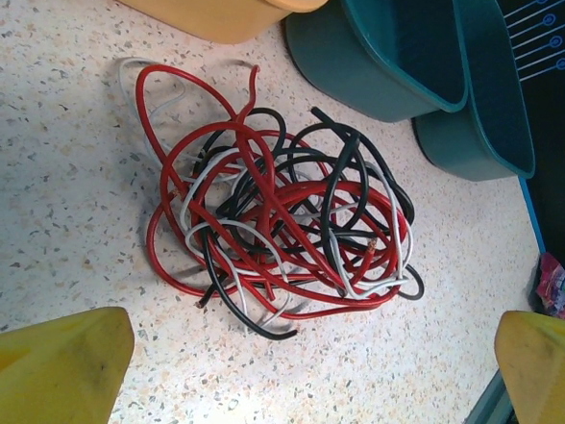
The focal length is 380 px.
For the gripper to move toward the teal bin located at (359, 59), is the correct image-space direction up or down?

up

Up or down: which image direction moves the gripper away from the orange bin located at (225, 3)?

down

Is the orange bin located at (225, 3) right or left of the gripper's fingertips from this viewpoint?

left

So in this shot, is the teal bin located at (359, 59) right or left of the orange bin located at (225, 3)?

right

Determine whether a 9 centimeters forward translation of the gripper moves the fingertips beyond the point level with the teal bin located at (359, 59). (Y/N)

N

